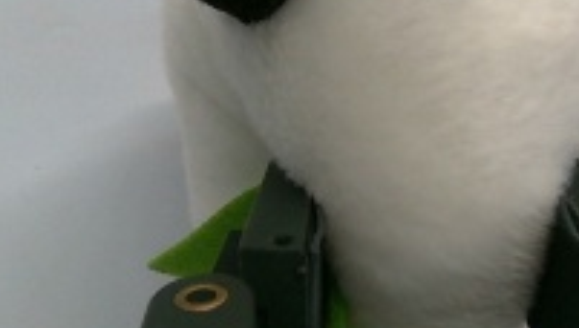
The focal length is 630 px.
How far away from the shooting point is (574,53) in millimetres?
88

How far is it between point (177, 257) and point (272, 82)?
5.1 centimetres

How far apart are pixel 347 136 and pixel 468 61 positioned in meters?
0.018

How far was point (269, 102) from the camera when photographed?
0.086 m

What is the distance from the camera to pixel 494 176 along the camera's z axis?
7.8 centimetres

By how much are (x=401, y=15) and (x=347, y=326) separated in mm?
48

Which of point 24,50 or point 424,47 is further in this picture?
point 24,50

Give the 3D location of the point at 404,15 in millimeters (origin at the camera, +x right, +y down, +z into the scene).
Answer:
(15, -20, 81)

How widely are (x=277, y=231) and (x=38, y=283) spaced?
0.096 meters

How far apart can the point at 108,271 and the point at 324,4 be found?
10.9 cm

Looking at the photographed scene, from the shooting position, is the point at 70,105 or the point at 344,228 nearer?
the point at 344,228

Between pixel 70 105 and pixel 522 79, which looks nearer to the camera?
pixel 522 79

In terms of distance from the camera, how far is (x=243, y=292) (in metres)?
0.072

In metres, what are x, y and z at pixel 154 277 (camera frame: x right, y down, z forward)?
(-0.034, 0.029, 0.164)

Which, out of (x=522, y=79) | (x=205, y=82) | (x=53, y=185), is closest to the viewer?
(x=522, y=79)

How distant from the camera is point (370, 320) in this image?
0.312ft

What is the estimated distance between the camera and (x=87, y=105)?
182 millimetres

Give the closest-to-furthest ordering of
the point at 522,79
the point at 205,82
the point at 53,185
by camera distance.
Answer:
the point at 522,79 → the point at 205,82 → the point at 53,185

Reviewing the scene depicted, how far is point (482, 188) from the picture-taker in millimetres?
79

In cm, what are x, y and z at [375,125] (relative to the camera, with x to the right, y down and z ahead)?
(1.1, -0.5, 7.8)

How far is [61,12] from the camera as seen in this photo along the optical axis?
194 millimetres

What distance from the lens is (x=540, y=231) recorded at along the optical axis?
0.270 ft
